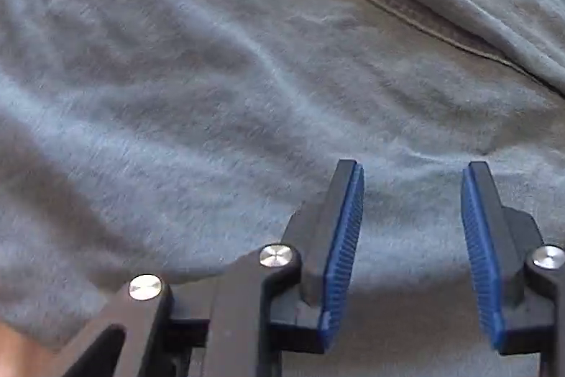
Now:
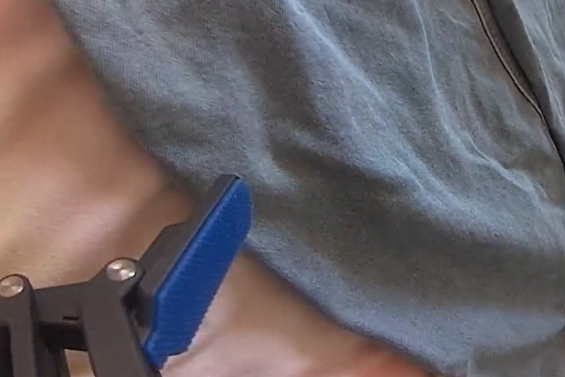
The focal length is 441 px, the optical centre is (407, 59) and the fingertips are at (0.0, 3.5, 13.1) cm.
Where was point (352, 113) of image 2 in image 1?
[160, 210]
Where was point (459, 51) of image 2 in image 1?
[342, 51]
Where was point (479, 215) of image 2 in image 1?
[435, 247]
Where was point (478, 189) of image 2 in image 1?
[432, 209]
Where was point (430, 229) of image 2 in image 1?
[360, 292]
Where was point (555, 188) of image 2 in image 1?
out of view
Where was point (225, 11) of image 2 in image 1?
out of view
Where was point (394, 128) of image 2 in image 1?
[252, 195]
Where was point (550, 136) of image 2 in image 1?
[540, 83]
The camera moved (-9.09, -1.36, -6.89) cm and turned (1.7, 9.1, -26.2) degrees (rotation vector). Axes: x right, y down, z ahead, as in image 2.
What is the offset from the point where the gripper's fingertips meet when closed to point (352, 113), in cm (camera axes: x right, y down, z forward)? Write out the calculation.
Match in image 1: (160, 210)
Lens distortion: too large to triangulate
Estimated depth ≈ 18.0 cm
Right of the camera = (x - centre x) * depth / focal length = (352 - 407) * 18.0 / 441 = -2.2 cm
Down from the camera = (y - centre y) * depth / focal length = (113 - 59) * 18.0 / 441 = 2.2 cm
From the fingertips = (right, down, depth) - fingertips = (-2.2, 2.2, 18.0) - (0.0, 3.5, 13.1) = (-2.2, -1.3, 4.9) cm
Would closing now pinch that exact spot? no
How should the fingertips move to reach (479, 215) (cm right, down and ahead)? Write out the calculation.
Match in image 1: (435, 247)
Lens distortion: noticeable, but triangulation still works here
With the camera's turn undone = (435, 247) rotated by (-1.7, -9.1, 26.2) degrees = (275, 243)
Disparity in x = 275 - 479 = -204 px
Pixels from centre = 275 - 407 = -132 px
Depth = (focal length * move right - pixels from centre * move ahead) / disparity = (441 * (-9.09) - (-132) * (-6.89)) / (-204) = (-4008.69 - 909.48) / (-204) = -4918.17 / (-204) = 24.1 cm
Right of the camera ≈ 4.2 cm
Down from the camera ≈ 9.0 cm
From the fingertips = (right, down, depth) - fingertips = (4.2, 9.0, 24.1) - (0.0, 3.5, 13.1) = (4.2, 5.5, 11.0) cm
Would closing now pinch that exact spot? no
